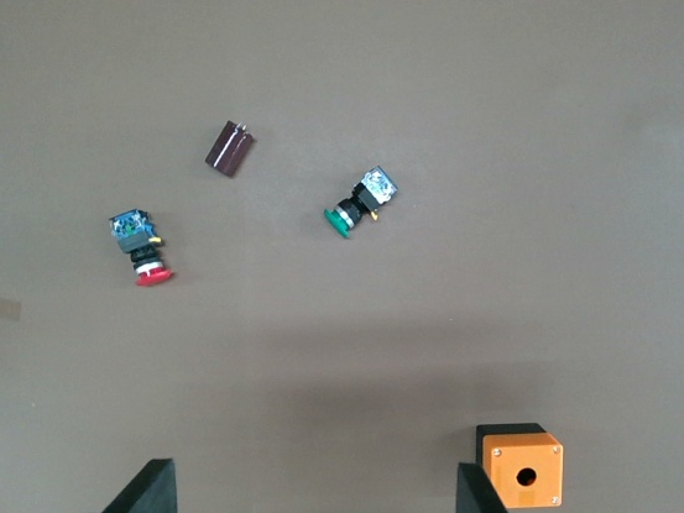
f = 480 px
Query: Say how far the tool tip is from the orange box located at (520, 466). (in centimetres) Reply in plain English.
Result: That's about 41.3 cm.
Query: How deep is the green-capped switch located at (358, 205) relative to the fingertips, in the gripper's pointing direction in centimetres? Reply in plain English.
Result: 36.5 cm along the approach axis.
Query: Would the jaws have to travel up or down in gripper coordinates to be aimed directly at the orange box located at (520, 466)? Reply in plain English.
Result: You'd move down.
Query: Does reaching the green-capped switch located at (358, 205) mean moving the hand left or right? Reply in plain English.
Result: Right, judging by the image.
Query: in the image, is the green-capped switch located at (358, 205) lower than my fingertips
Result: No.
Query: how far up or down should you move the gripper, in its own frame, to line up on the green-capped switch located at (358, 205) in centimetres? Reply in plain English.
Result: 11.8 cm up relative to the gripper axis.
